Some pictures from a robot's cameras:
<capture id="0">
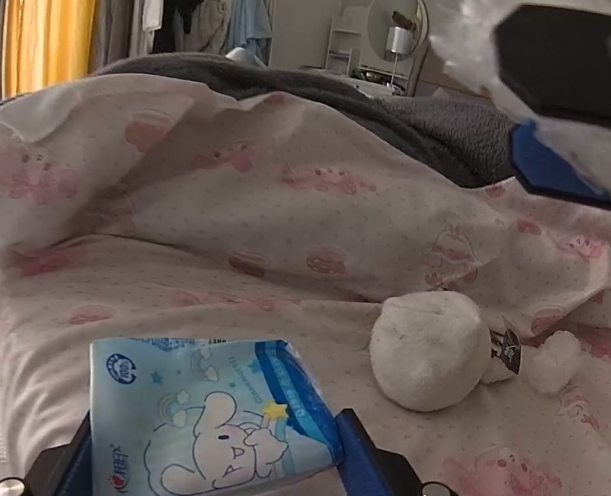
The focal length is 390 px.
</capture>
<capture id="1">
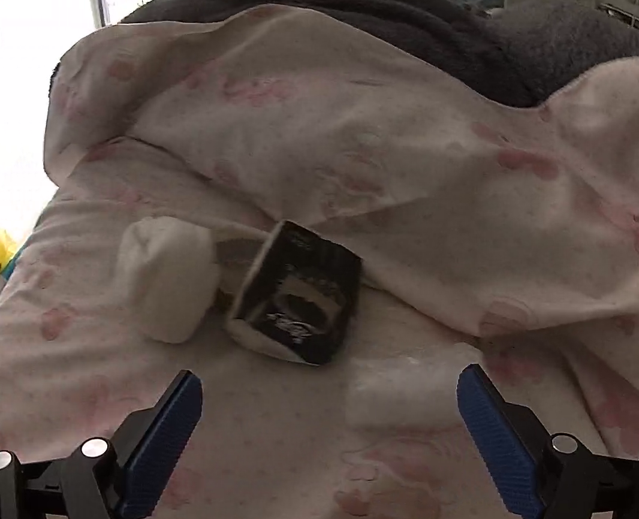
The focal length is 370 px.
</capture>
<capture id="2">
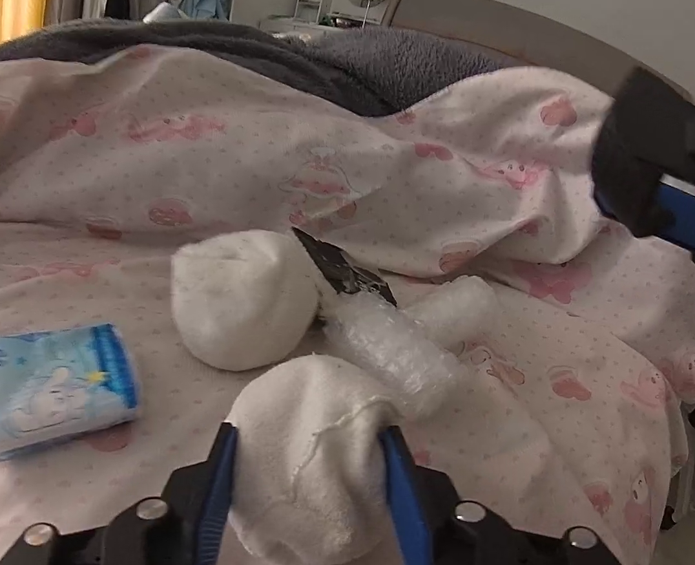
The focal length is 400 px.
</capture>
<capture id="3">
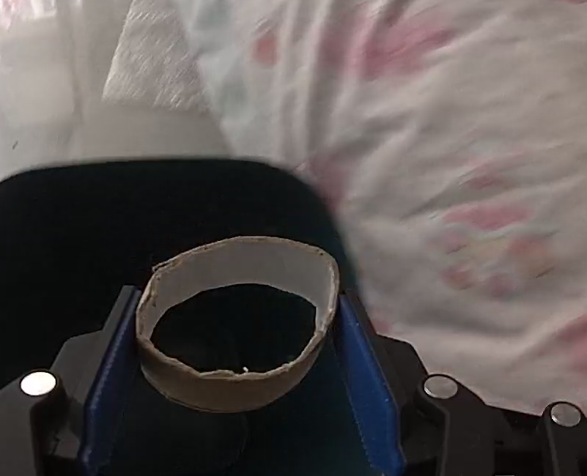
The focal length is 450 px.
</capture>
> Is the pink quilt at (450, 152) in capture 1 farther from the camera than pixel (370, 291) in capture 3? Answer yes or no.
No.
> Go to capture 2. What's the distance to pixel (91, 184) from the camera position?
0.229 m.
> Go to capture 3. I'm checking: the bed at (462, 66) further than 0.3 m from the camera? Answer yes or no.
No.
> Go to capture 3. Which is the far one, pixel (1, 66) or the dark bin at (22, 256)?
Pixel (1, 66).
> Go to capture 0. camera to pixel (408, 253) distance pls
0.297 m.
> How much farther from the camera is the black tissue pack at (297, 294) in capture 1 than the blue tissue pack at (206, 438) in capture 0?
0.076 m.
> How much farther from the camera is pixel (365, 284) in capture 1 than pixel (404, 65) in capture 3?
0.034 m.
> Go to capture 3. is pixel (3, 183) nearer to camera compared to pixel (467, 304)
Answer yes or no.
No.
